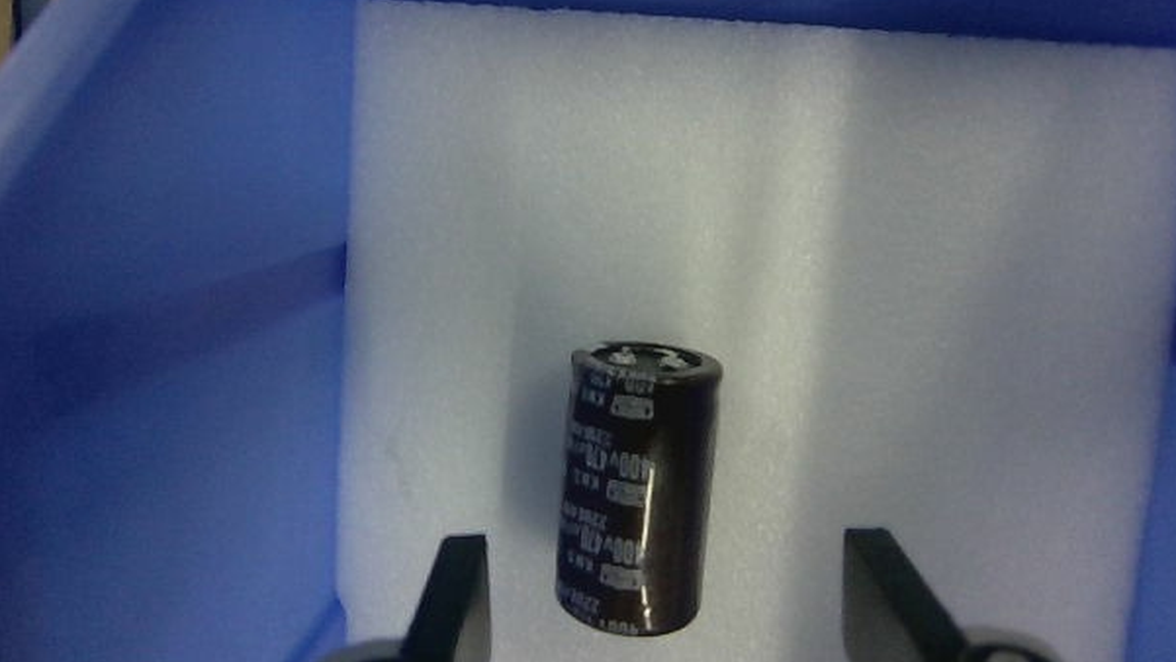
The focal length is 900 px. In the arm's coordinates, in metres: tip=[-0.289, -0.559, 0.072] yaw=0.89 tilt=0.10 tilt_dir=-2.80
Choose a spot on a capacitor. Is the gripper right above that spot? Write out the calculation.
Capacitor: pixel (640, 425)
Where the gripper would land: (665, 531)
Error right in the image: about -0.005 m
Error up in the image: about 0.022 m
Image right, in the arm's axes = (cos(yaw), sin(yaw)) = (cos(0.89), sin(0.89)) = (0.629, 0.777)
Image up, in the arm's axes = (-sin(yaw), cos(yaw)) = (-0.777, 0.629)
Move = error right * image right + error up * image up = -0.005 * (0.629, 0.777) + 0.022 * (-0.777, 0.629) = (-0.020, 0.010) m
Goal = tip + move = (-0.289, -0.559) + (-0.020, 0.010) = (-0.309, -0.549) m
Distance to move = sqrt((-0.020)^2 + 0.010^2) = 0.022 m
Lined up (within 0.02 m)? 0.022 >= 0.02, so no
